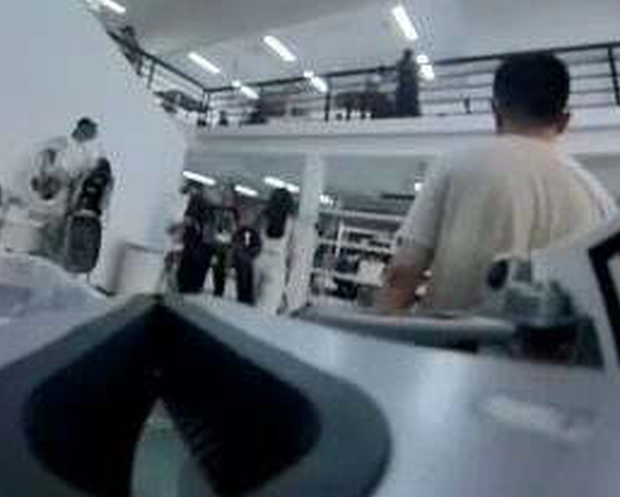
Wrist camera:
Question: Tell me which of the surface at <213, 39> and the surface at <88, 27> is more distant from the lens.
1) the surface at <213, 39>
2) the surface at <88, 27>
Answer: 1

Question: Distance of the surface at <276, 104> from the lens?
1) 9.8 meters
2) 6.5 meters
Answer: 2

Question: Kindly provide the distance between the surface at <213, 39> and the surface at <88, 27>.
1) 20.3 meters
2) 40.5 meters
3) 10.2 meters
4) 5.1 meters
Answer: 4

